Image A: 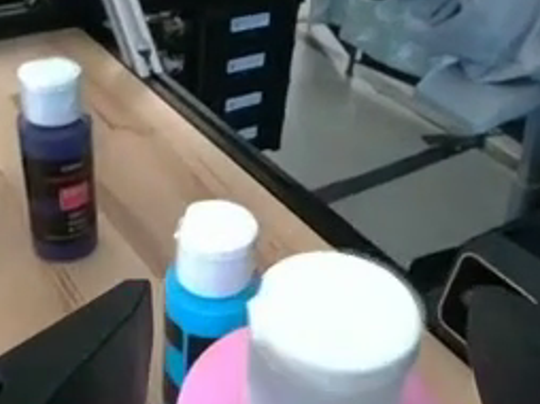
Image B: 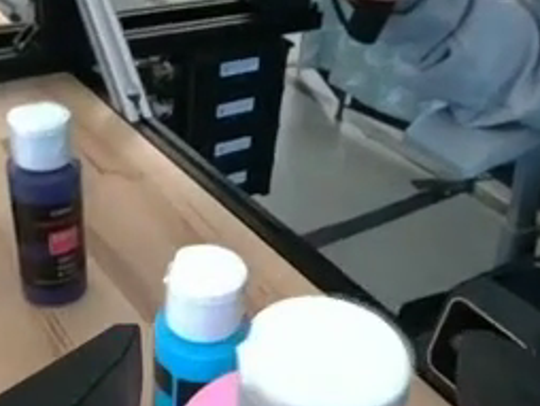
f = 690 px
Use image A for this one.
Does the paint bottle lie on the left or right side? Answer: left
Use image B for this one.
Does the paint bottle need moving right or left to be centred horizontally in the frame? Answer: right
